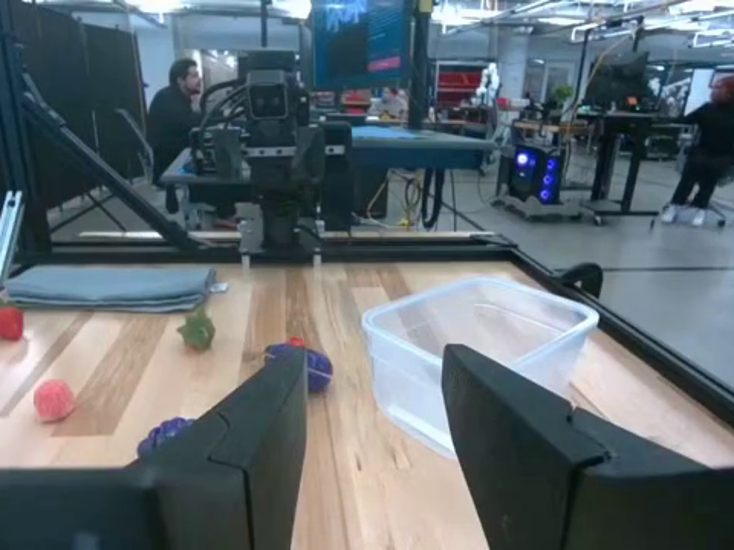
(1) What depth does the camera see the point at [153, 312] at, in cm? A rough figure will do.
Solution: 56 cm
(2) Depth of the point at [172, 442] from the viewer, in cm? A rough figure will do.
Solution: 6 cm
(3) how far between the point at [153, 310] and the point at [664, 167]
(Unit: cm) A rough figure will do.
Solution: 646 cm
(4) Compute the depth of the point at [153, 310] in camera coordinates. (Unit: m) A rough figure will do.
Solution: 0.57 m
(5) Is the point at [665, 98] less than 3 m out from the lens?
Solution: No
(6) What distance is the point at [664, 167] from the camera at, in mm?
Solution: 5806 mm
